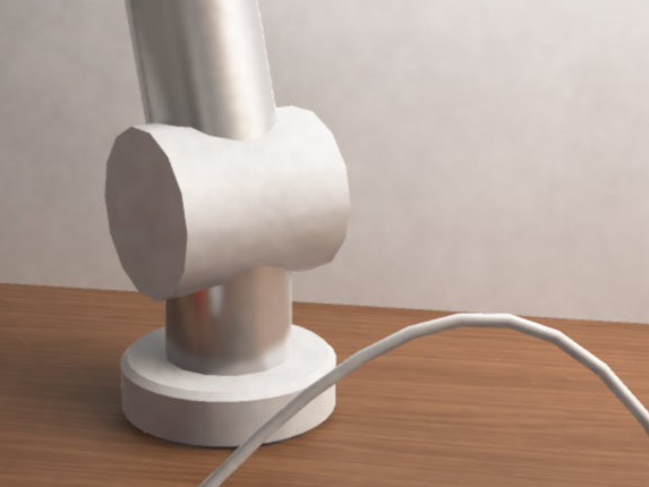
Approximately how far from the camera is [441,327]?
1.092 ft

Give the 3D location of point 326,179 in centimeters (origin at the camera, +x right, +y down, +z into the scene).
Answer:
(0.1, -3.6, 73.5)

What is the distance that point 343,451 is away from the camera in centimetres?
73.3

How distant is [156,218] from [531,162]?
0.31 metres

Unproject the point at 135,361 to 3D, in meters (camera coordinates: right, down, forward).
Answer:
(-0.111, 0.069, 0.765)

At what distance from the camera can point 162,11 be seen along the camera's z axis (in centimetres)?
71.5

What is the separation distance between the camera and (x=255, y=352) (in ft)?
2.45

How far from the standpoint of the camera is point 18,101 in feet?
3.16

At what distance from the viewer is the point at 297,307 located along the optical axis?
0.96 m

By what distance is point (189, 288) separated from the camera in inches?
28.12

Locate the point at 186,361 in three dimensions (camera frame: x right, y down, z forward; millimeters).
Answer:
(-79, 68, 751)

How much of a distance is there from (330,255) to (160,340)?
12.2 cm

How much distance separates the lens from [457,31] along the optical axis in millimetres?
897

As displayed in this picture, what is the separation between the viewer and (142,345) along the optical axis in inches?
31.07

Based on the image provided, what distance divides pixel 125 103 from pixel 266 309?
274 mm
